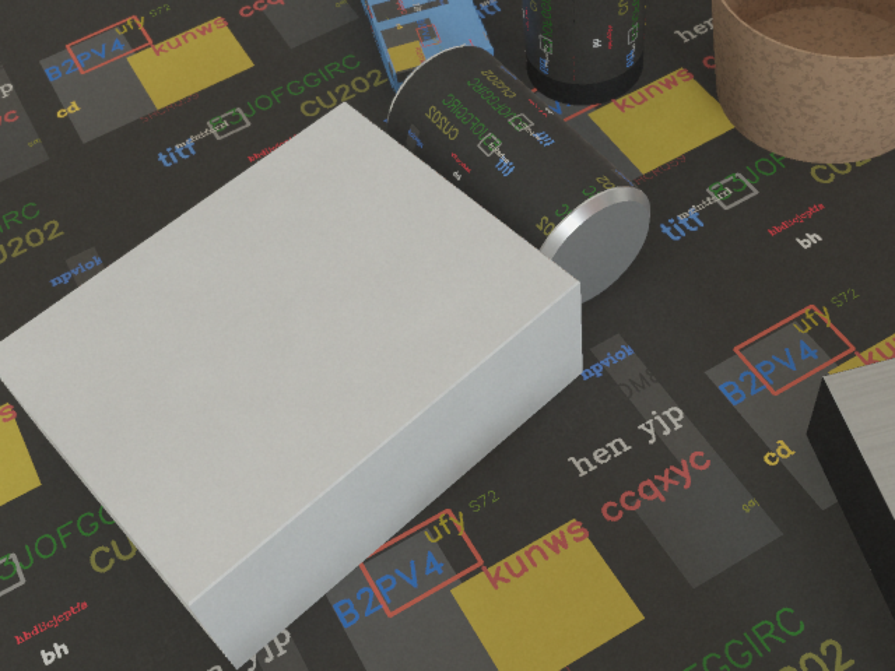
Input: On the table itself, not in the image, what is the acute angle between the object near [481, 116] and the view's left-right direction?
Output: 56 degrees
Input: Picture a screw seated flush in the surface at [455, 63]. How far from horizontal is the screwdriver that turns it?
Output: 84 degrees
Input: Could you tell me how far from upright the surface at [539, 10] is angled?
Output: 0 degrees
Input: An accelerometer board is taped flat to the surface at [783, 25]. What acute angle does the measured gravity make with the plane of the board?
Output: 90 degrees
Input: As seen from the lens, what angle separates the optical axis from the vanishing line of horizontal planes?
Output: 55 degrees
